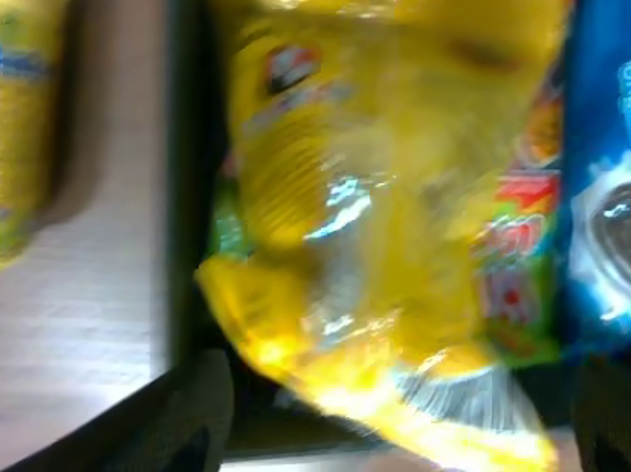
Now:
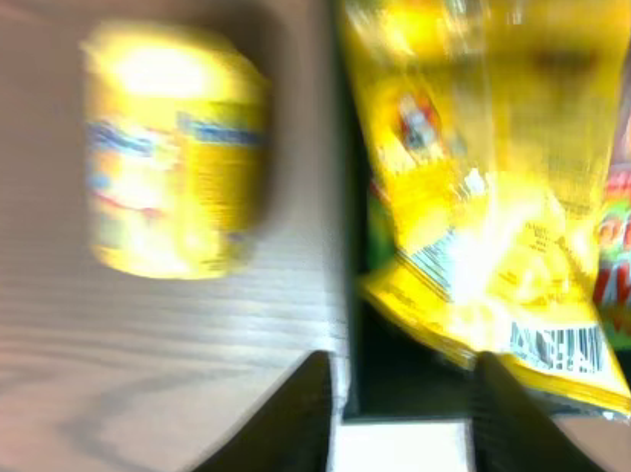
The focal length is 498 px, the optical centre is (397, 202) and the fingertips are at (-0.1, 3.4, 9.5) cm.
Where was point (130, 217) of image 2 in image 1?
out of view
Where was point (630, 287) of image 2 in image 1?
[514, 301]
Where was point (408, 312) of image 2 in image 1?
[259, 323]
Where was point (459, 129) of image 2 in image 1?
[349, 102]
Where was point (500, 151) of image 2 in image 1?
[400, 132]
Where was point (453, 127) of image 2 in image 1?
[341, 99]
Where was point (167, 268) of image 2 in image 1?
out of view
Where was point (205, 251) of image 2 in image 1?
out of view
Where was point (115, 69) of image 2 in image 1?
out of view
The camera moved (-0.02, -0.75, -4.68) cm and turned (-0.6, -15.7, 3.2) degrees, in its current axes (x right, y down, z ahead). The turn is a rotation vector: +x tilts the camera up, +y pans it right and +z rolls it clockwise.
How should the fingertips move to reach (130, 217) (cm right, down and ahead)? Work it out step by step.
Match in image 1: out of view, so can't triangulate
Estimated depth ≈ 19.3 cm
Right of the camera ≈ -10.5 cm
Down from the camera ≈ 0.6 cm
From the fingertips = (right, down, depth) - fingertips = (-10.5, 0.6, 19.3) - (-0.1, 3.4, 9.5) = (-10.4, -2.8, 9.8) cm
Is that point where the fingertips would close? no
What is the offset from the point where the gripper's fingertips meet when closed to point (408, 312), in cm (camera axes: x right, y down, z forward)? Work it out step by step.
Match in image 1: (259, 323)
Lens distortion: small
Corrected for the turn = (259, 323) rotated by (0.6, 15.7, -3.2) degrees = (405, 317)
Disparity in y = 317 - 312 = 5 px, too small to triangulate
Estimated depth ≈ 19.4 cm
Right of the camera = (x - centre x) × depth / focal length = (408 - 397) × 19.4 / 498 = 0.4 cm
Down from the camera = (y - centre y) × depth / focal length = (312 - 202) × 19.4 / 498 = 4.3 cm
From the fingertips = (right, down, depth) - fingertips = (0.4, 4.3, 19.4) - (-0.1, 3.4, 9.5) = (0.5, 0.9, 9.9) cm
Is that point where the fingertips would close? no
